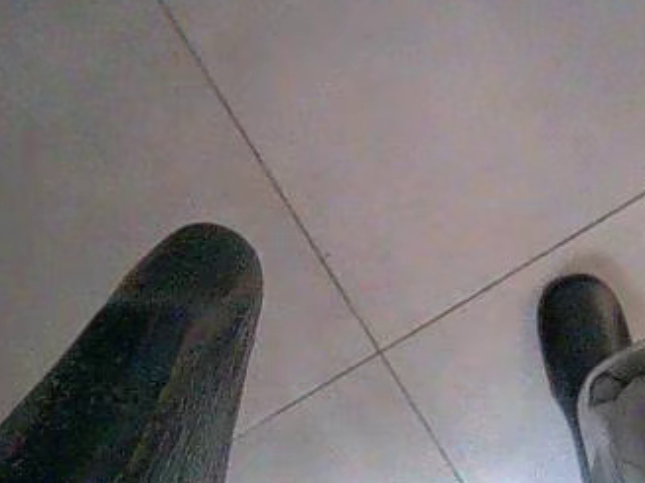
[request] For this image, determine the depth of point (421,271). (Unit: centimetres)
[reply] 63.3cm
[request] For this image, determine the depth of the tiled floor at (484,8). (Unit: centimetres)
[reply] 60.3cm
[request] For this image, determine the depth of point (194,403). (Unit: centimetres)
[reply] 7.7cm
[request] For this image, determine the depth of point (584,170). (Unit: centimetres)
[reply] 59.8cm
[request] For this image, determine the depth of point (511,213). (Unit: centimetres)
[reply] 61.4cm
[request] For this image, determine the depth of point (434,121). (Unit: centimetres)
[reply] 62.0cm
